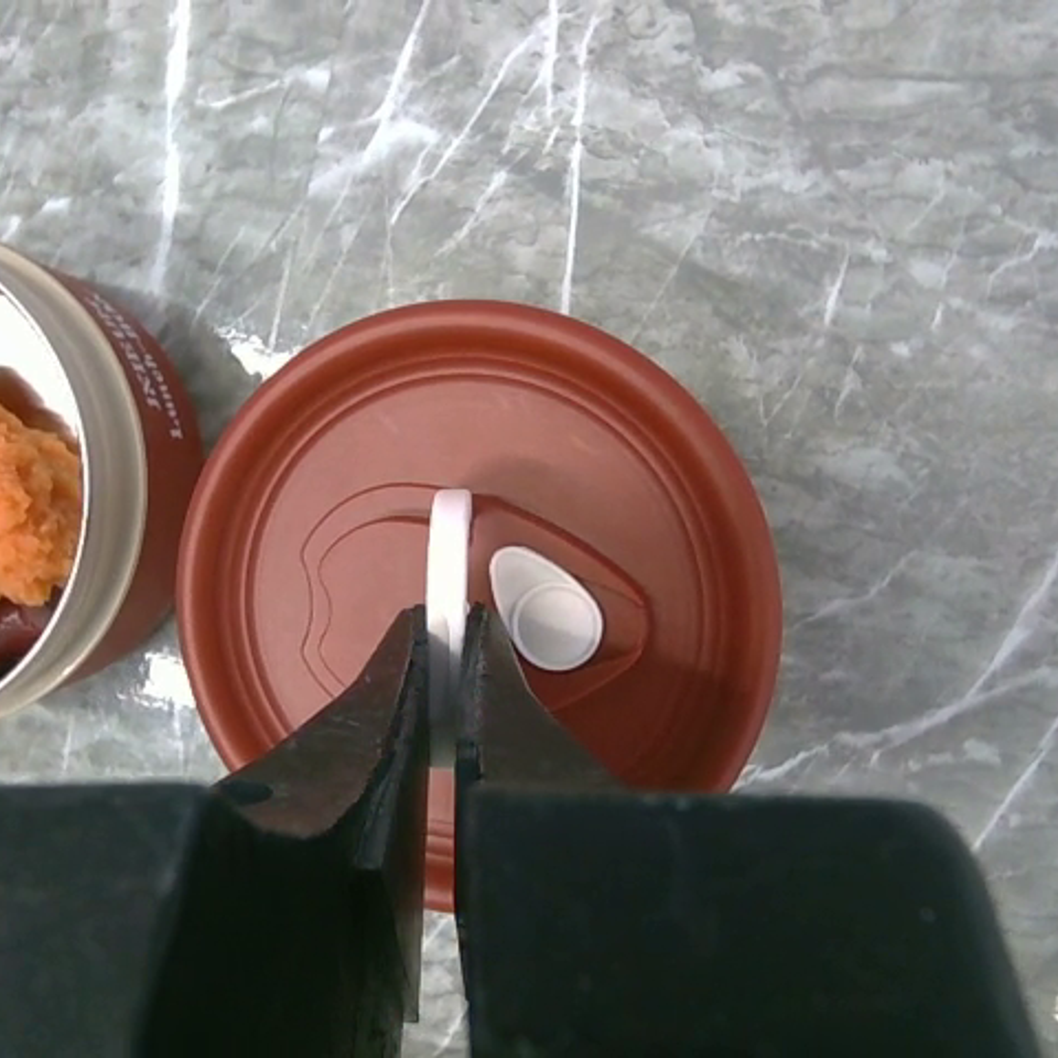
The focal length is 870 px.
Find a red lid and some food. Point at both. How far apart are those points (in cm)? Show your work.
Red lid: pixel (589, 461), depth ≈ 16.2 cm
Food: pixel (7, 479), depth ≈ 19.6 cm
Difference in the image plane ≈ 12.8 cm
Depth difference = 19.6 − 16.2 = 3.4 cm
Distance = √(difference in the image plane² + depth difference²) = √(12.8² + 3.4²) = 13.2 cm
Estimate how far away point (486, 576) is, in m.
0.167
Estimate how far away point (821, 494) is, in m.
0.212
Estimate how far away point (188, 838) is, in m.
0.035
